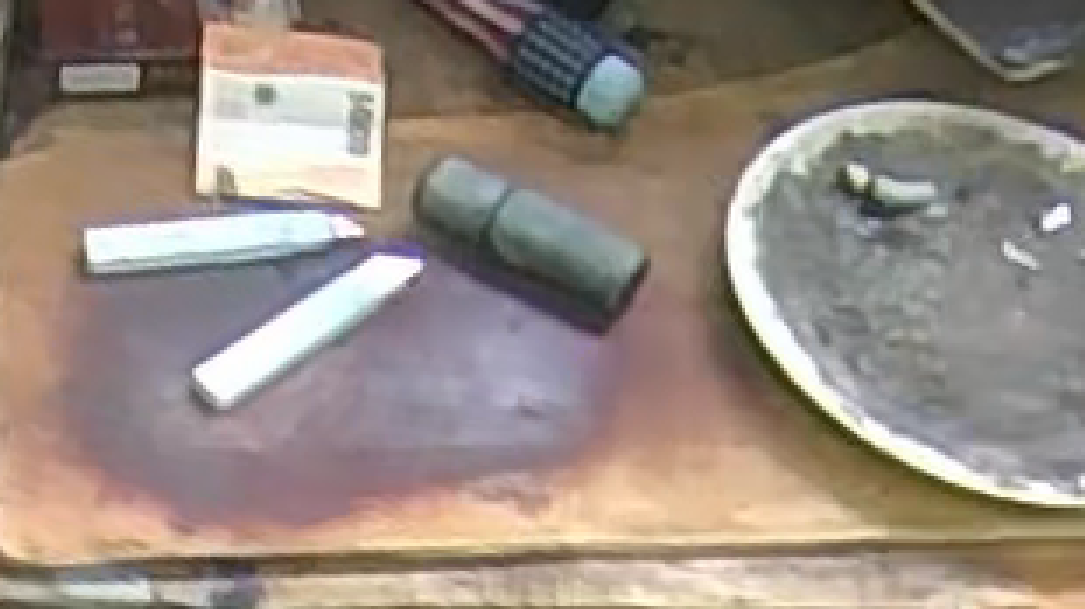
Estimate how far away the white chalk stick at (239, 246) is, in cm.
71.6
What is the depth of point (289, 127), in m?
0.745
